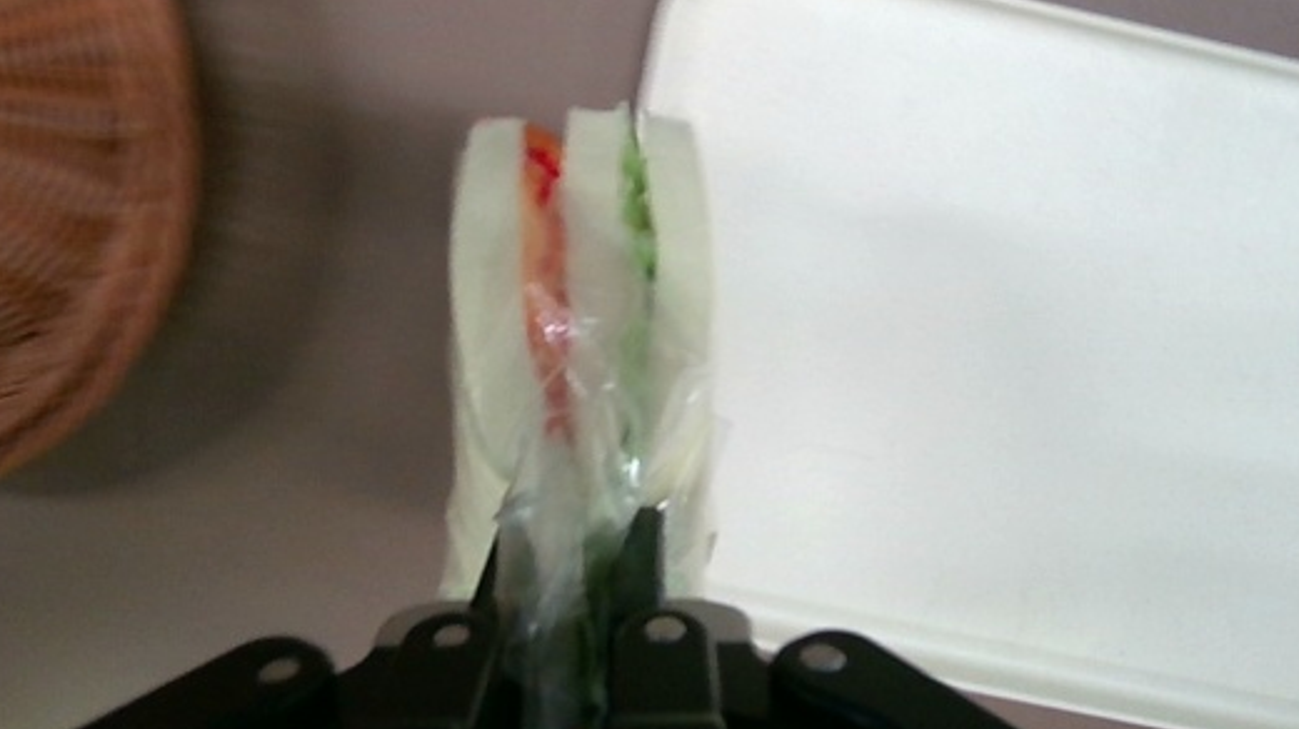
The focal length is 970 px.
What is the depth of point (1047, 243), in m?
0.358
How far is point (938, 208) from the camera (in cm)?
35.5
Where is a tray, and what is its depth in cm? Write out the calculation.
Position in the image: (1100, 308)
Opposite edges: (1002, 696), (1135, 25)
Size in pixels = √((1135 − 1002)² + (696 − 25)²) = 684 px
Real size ≈ 27.0 cm
Distance from the camera = focal length × real size ÷ size in pixels = 970 × 27.0 ÷ 684 = 38.3 cm
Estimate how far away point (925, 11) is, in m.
0.339
